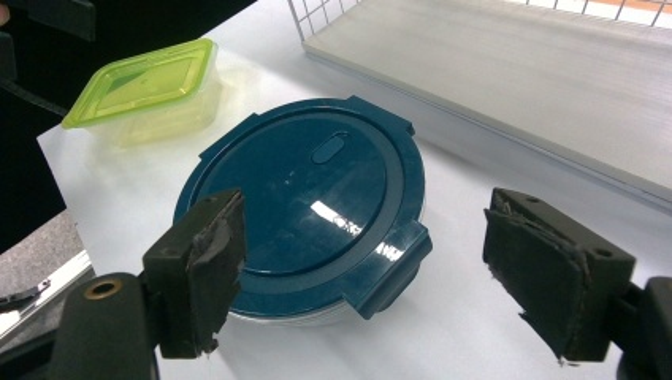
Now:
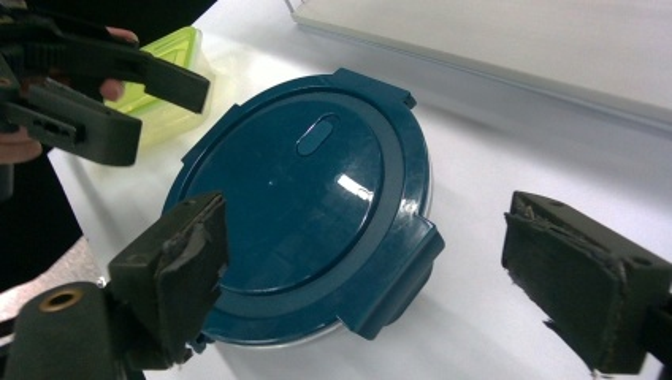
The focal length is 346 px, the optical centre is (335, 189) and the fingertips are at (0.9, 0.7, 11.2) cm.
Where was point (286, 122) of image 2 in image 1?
[302, 134]
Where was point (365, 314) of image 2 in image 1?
[366, 295]
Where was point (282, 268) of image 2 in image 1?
[294, 254]
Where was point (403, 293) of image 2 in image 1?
[396, 282]
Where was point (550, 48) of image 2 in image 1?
[521, 104]
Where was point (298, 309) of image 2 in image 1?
[306, 289]
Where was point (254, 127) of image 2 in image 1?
[272, 135]
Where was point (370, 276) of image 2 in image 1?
[371, 265]
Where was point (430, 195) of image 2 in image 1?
[424, 206]
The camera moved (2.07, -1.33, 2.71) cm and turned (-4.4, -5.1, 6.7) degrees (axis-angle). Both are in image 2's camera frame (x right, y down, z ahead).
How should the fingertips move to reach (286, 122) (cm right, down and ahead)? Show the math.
Same point in image 1: (302, 134)
Lens distortion: small
With the camera's turn undone = (302, 134) rotated by (4.4, 5.1, -6.7) degrees = (325, 109)
Shift in x = 325 - 286 = 39 px
Pixels from centre = 325 - 335 = -10 px
Depth = (focal length * move right - pixels from centre * move ahead) / shift = (346 * 2.07 - (-10) * 2.71) / 39 = (716.22 - (-27.1)) / 39 = 743.32 / 39 = 19.1 cm
Right of the camera = (x - centre x) * depth / focal length = (286 - 335) * 19.1 / 346 = -2.7 cm
Down from the camera = (y - centre y) * depth / focal length = (122 - 189) * 19.1 / 346 = -3.7 cm
From the fingertips = (right, down, depth) - fingertips = (-2.7, -3.7, 19.1) - (0.9, 0.7, 11.2) = (-3.6, -4.4, 7.9) cm
Would closing now pinch that exact spot? no
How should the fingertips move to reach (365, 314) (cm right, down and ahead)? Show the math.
Same point in image 1: (366, 295)
Lens distortion: small
With the camera's turn undone = (366, 295) rotated by (4.4, 5.1, -6.7) degrees = (407, 262)
Shift in y = 262 - 314 = -52 px
Pixels from centre = 262 - 189 = 73 px
Depth = (focal length * move down - pixels from centre * move ahead) / shift = (346 * (-1.33) - 73 * 2.71) / (-52) = (-460.18 - 197.83) / (-52) = -658.01 / (-52) = 12.7 cm
Right of the camera = (x - centre x) * depth / focal length = (365 - 335) * 12.7 / 346 = 1.1 cm
Down from the camera = (y - centre y) * depth / focal length = (314 - 189) * 12.7 / 346 = 4.6 cm
From the fingertips = (right, down, depth) - fingertips = (1.1, 4.6, 12.7) - (0.9, 0.7, 11.2) = (0.2, 3.9, 1.5) cm
Would closing now pinch that exact spot? no
